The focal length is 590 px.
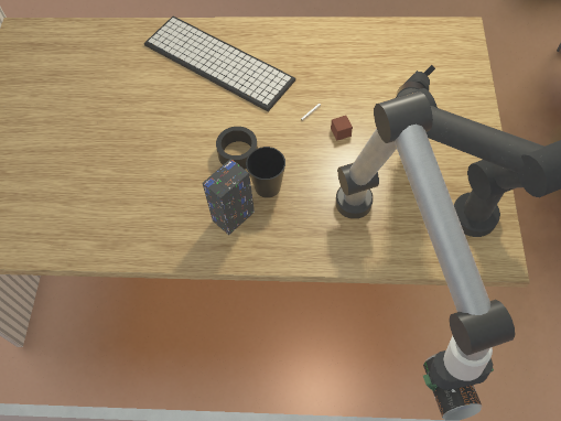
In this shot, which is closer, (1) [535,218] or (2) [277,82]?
(2) [277,82]

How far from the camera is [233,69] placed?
1.599 m

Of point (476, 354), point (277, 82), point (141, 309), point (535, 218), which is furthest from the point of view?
point (535, 218)

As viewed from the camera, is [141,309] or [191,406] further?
[141,309]

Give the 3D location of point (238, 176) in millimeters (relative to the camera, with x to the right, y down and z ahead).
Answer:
(-89, -72, 1247)

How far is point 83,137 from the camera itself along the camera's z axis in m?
1.524

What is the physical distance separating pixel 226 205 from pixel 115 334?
881 mm

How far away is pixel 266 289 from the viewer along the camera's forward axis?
1.977 meters

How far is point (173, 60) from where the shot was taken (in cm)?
163.5

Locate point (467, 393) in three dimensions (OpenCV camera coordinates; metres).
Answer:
(0.335, 0.329, 1.056)

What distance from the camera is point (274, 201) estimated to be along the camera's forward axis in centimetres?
141.6

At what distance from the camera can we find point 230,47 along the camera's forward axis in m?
1.639

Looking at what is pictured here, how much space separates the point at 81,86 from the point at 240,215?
63.2cm

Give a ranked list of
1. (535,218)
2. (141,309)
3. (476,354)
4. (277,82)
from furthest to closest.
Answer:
(535,218) → (141,309) → (277,82) → (476,354)

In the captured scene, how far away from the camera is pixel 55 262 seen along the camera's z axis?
1352 millimetres

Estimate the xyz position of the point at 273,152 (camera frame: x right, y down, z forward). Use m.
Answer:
(-0.016, -0.135, 1.373)

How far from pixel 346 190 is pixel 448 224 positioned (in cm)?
40.6

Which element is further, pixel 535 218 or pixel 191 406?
pixel 535 218

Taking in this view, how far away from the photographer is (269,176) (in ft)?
4.741

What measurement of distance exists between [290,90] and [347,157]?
0.259 metres

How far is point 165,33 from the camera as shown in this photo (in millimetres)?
1673

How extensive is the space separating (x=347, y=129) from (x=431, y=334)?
31.38 inches

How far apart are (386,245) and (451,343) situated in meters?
0.409
